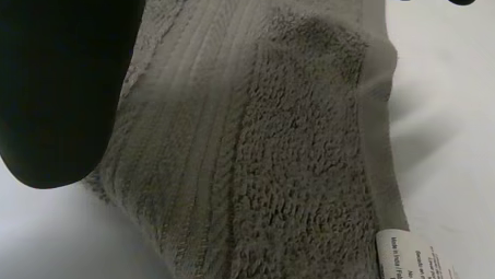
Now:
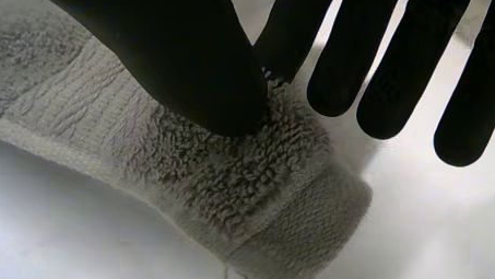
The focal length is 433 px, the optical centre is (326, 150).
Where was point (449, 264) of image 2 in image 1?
out of view
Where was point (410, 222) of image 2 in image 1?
out of view
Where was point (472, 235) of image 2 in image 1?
out of view
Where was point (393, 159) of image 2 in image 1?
out of view
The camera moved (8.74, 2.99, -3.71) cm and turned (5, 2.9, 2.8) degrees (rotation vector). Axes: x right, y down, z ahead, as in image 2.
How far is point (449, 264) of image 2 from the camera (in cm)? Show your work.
In image 1: out of view, so can't triangulate
Depth by eye ≈ 25.7 cm
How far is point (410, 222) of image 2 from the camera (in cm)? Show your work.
In image 1: out of view, so can't triangulate
Depth by eye ≈ 26.5 cm
